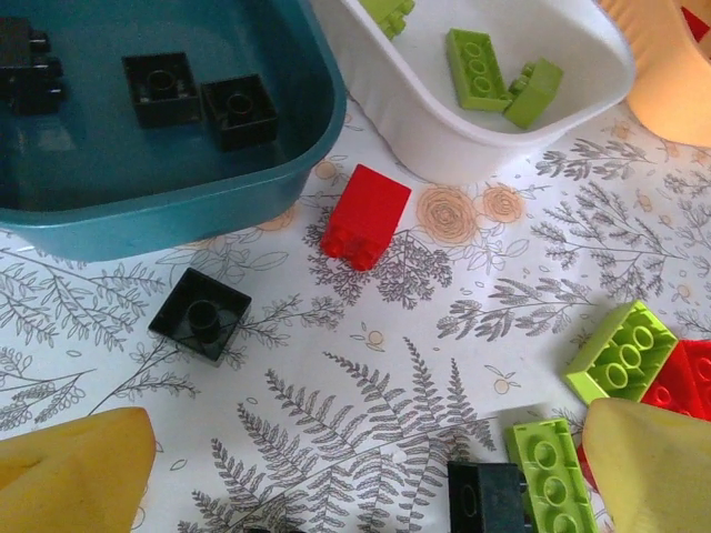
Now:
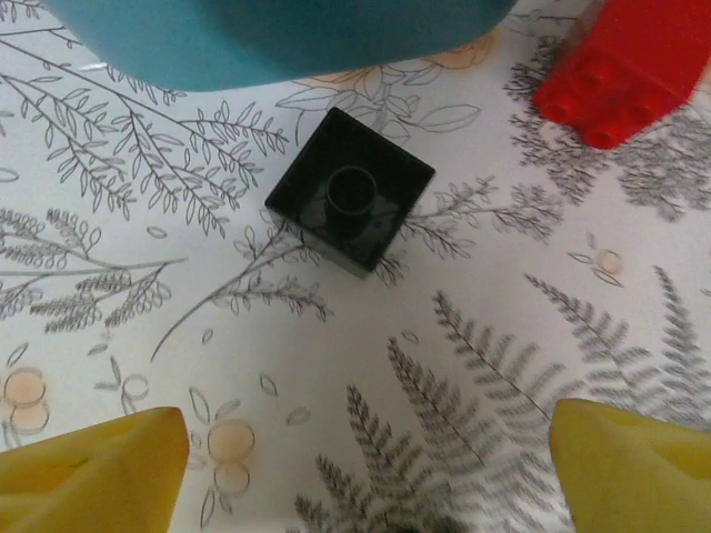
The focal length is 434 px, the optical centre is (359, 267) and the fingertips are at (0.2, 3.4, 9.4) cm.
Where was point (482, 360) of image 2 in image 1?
[300, 409]
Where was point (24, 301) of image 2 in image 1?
out of view
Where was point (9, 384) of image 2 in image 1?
out of view
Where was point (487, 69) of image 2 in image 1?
[291, 229]
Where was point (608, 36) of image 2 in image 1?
[341, 216]
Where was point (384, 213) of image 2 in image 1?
[229, 324]
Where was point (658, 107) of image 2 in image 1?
[375, 251]
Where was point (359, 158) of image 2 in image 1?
[206, 294]
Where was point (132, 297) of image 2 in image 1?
[56, 399]
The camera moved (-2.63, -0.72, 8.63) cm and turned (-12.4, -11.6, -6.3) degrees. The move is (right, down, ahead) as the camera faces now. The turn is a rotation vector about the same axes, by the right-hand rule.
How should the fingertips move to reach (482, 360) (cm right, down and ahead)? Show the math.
Same point in image 1: (300, 409)
Lens distortion: small
With the camera's turn undone = (300, 409) rotated by (12.4, 11.6, 6.3) degrees = (380, 307)
Disparity in x = 380 - 482 = -102 px
Pixels from centre = 380 - 359 = 21 px
Depth = (focal length * move right - pixels from centre * move ahead) / disparity = (434 * (-2.63) - 21 * 8.63) / (-102) = (-1141.42 - 181.23) / (-102) = -1322.65 / (-102) = 13.0 cm
Right of the camera = (x - centre x) * depth / focal length = (482 - 359) * 13.0 / 434 = 3.7 cm
Down from the camera = (y - centre y) * depth / focal length = (360 - 267) * 13.0 / 434 = 2.8 cm
From the fingertips = (right, down, depth) - fingertips = (3.7, 2.8, 13.0) - (0.2, 3.4, 9.4) = (3.5, -0.6, 3.6) cm
Between the fingers? no
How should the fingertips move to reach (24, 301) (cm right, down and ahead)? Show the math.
Same point in image 1: out of view, so can't triangulate
Depth ≈ 12.0 cm
Right of the camera = (x - centre x) * depth / focal length = (24 - 359) * 12.0 / 434 = -9.3 cm
Down from the camera = (y - centre y) * depth / focal length = (301 - 267) * 12.0 / 434 = 0.9 cm
From the fingertips = (right, down, depth) - fingertips = (-9.3, 0.9, 12.0) - (0.2, 3.4, 9.4) = (-9.5, -2.5, 2.6) cm
Between the fingers? no
